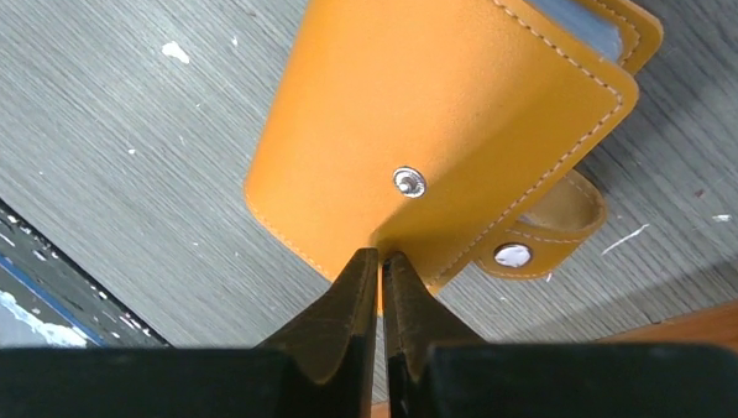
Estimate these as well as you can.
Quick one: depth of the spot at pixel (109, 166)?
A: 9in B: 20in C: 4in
A
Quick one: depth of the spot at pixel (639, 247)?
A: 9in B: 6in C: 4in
B
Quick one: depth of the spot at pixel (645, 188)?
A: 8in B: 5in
B
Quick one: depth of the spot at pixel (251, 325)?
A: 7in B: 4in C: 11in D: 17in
C
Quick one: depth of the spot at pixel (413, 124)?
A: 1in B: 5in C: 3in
B
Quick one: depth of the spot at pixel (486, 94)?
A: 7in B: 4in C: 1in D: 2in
B
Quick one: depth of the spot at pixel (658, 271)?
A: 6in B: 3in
A
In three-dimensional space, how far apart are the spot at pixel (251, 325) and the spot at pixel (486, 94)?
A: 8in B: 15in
A
